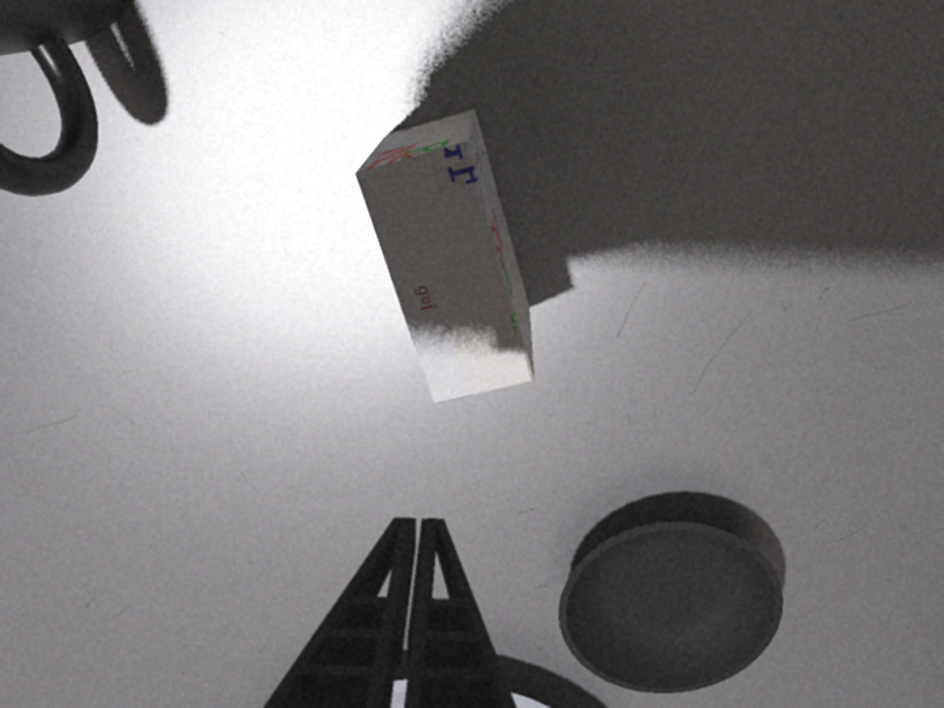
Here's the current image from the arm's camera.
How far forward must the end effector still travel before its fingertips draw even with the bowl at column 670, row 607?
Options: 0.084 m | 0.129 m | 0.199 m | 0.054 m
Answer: 0.129 m
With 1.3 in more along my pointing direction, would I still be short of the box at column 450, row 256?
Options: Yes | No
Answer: Yes
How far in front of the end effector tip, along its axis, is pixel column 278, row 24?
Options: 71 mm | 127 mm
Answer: 127 mm
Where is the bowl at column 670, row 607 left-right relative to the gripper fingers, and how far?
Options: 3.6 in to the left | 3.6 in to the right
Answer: 3.6 in to the right
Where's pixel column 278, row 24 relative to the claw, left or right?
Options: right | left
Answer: left
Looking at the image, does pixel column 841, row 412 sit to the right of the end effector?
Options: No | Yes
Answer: Yes
